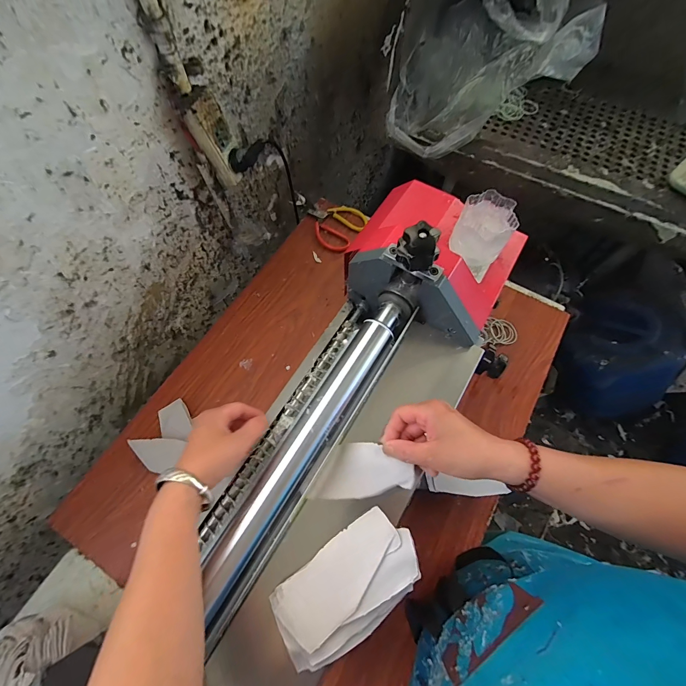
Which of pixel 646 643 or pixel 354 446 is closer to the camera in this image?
pixel 646 643

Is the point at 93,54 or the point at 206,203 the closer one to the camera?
the point at 93,54

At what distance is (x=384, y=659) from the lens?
0.455m

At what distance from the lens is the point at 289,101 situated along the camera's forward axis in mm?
700

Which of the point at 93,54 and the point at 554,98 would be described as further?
the point at 554,98

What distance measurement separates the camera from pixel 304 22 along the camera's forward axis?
641 millimetres

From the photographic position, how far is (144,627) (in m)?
0.228

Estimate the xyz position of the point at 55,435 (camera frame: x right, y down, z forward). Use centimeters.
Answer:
(-50.9, 16.4, 57.7)

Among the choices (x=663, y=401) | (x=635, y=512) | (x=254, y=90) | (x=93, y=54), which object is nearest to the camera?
(x=635, y=512)

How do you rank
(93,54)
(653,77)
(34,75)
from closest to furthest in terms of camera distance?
(34,75) → (93,54) → (653,77)

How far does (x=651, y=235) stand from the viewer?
67.5 centimetres

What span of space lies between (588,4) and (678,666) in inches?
35.44

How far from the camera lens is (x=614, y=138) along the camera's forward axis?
75.2cm

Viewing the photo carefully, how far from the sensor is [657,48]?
0.749 meters

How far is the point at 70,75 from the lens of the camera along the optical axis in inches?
14.36

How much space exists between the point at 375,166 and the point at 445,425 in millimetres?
1344

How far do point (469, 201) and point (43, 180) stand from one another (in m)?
0.538

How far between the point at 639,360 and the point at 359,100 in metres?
1.123

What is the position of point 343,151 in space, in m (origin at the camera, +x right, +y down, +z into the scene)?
(0.001, -0.618, 1.049)

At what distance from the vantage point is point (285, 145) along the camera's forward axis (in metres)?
0.754

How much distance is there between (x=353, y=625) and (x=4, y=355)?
1.804ft

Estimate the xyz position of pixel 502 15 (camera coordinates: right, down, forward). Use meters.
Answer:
(0.311, -0.639, 0.634)

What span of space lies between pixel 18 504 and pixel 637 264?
167.2 cm
